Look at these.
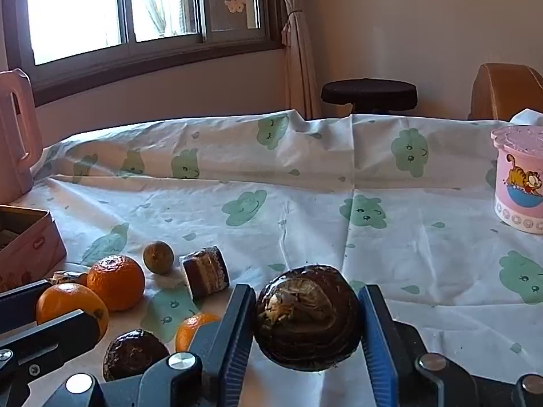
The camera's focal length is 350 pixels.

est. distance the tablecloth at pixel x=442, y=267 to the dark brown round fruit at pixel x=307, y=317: 19.3 cm
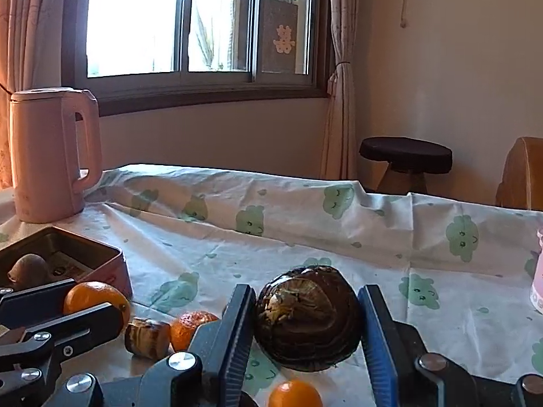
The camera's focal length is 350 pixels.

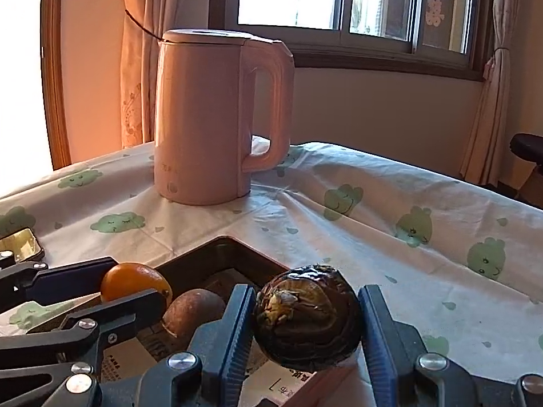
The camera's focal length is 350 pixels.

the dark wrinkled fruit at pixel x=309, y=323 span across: 3.5 cm
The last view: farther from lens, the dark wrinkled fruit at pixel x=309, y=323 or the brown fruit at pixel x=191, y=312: the brown fruit
